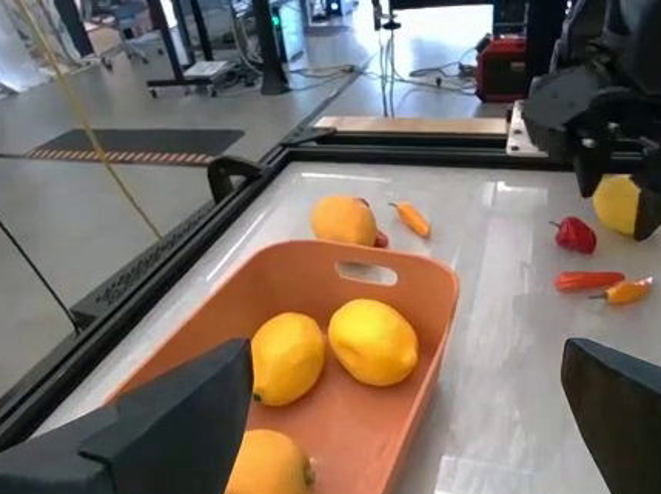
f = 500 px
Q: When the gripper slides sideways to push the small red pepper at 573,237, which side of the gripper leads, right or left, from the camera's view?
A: Right.
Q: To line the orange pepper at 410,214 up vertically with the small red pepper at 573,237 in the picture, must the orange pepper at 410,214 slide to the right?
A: Yes.
